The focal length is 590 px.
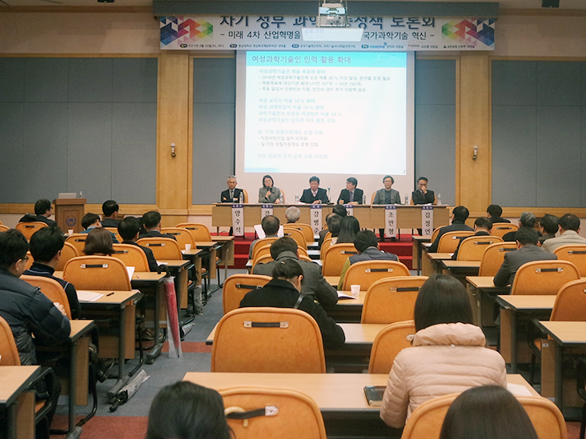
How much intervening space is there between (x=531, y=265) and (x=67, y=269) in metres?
3.10

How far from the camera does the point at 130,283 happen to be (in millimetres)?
4016

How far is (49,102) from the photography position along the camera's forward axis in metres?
11.9

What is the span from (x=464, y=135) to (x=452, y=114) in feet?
1.56

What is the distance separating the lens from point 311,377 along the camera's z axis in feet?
7.45

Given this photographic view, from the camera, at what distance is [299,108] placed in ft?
36.9

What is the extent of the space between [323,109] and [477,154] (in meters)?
3.19

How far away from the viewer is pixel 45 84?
11.9m

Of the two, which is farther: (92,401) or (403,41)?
(403,41)

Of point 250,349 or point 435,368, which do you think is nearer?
point 435,368

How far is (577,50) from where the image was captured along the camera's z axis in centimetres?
1129

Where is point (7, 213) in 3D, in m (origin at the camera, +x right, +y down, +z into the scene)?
(-5.66, -0.11, 11.98)

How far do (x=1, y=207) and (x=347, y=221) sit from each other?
9.08 metres

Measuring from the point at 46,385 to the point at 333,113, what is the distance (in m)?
9.10

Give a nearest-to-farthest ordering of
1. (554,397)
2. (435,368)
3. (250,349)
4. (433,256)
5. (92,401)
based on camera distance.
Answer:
(435,368) → (250,349) → (554,397) → (92,401) → (433,256)

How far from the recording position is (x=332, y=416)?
77.3 inches

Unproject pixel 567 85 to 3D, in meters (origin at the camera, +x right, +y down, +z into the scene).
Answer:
(5.44, -2.67, 11.37)

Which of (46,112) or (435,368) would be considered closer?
(435,368)

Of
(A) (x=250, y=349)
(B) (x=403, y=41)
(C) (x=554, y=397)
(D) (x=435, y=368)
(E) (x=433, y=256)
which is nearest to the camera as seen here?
(D) (x=435, y=368)

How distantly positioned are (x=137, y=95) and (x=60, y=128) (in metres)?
1.68

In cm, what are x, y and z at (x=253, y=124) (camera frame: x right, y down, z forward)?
(-76, -184, 1138)

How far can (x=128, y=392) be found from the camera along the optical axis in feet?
12.5

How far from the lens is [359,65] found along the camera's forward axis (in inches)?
441
